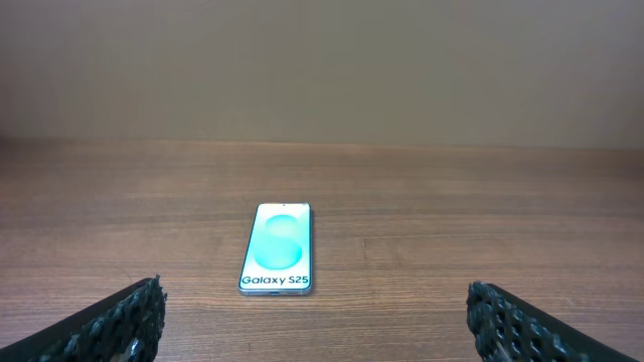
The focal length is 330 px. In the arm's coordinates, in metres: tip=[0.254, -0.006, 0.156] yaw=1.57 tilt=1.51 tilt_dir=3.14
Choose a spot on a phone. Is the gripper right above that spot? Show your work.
Phone: pixel (277, 250)
Spot straight below the gripper: below the image
Offset right in the image ≈ -0.041 m
Offset up in the image ≈ 0.200 m
Image right, in the arm's axes = (cos(yaw), sin(yaw)) = (cos(1.57), sin(1.57)) = (0.001, 1.000)
Image up, in the arm's axes = (-sin(yaw), cos(yaw)) = (-1.000, 0.001)
Move = offset right × image right + offset up × image up = -0.041 × (0.001, 1.000) + 0.200 × (-1.000, 0.001) = (-0.200, -0.041) m
Target = tip + move = (0.254, -0.006) + (-0.200, -0.041) = (0.054, -0.047) m
Length of the move = √((-0.200)² + (-0.041)²) = 0.204 m
Lined up (within 0.02 m)? 0.204 ≥ 0.02, so no
